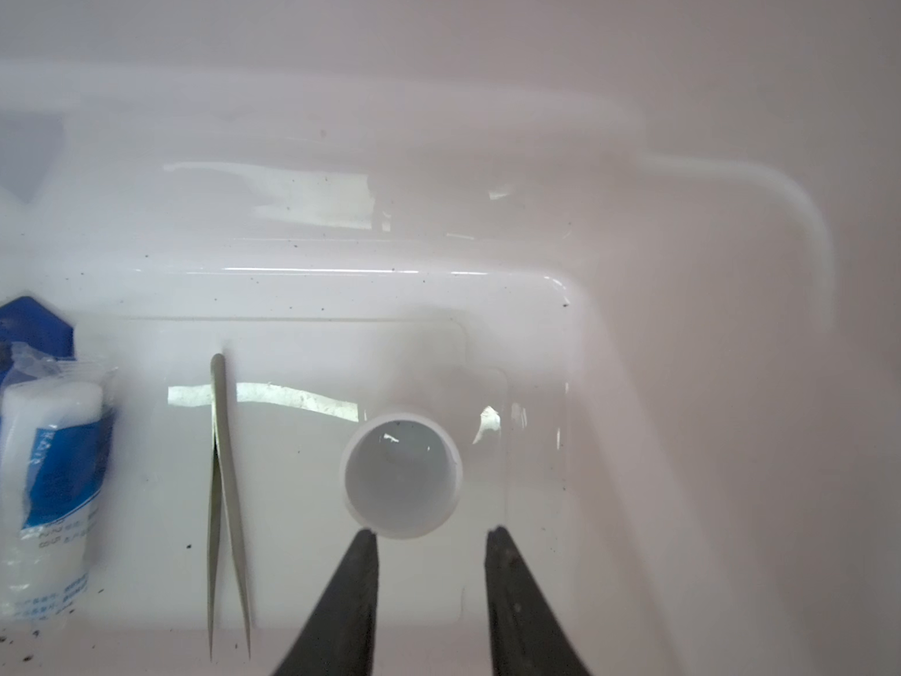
> Which way must you shift to be aligned with the small cylinder located at column 25, row 336: left or right?
left
> In which direction and by how much should the end effector translate sideways to align with the metal tweezers located at column 226, row 492? Give it in meters. No need to be exact.
0.09 m left
> how far is the white blue-labelled bottle located at column 45, row 492 away from the gripper tips
Give it in meters. No need to be exact.
0.16 m
> in gripper frame, up/down to the small cylinder located at column 25, row 336? Give it in meters. No need to be exact.
0.01 m up
